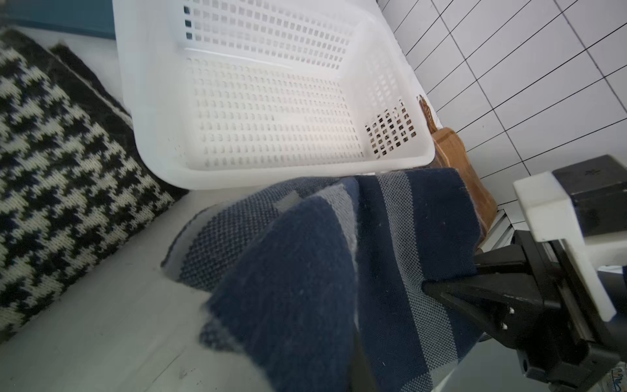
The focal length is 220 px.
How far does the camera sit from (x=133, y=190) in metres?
0.194

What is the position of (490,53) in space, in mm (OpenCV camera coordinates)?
(420, -324, 534)

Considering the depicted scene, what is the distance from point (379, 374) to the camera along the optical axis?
0.559ft

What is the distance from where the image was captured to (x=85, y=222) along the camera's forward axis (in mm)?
174

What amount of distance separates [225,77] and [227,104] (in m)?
0.041

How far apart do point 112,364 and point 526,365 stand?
0.331 meters

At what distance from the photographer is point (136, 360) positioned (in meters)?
0.191

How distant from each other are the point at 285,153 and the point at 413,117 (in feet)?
0.678

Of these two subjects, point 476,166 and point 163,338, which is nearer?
point 163,338

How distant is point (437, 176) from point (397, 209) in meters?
0.048

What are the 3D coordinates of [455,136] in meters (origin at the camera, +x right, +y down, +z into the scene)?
(0.332, -0.133, 0.532)

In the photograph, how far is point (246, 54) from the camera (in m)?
0.342

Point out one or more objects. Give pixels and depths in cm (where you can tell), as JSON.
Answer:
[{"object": "basket", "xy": [271, 176]}, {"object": "scarf", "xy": [390, 237], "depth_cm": 18.2}]

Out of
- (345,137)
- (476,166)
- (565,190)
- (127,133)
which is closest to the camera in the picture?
(565,190)

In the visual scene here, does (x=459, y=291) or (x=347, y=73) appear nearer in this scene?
(x=459, y=291)

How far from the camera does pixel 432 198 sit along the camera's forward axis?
19.0 cm

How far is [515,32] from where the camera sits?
0.489 meters

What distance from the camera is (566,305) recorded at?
15.5 centimetres
